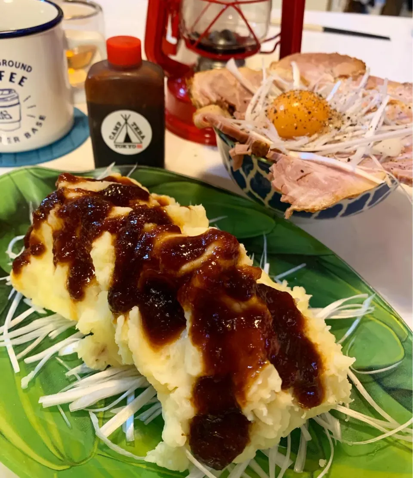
Hey, how wide's the red bottle cap? [cm] Digits only.
Answer:
2.5
Hey, how wide's the sauce bottle? [cm] Digits only.
Answer:
5.4
What's the physical length of the sauce bottle? [cm] Digits only.
Answer:
9.0
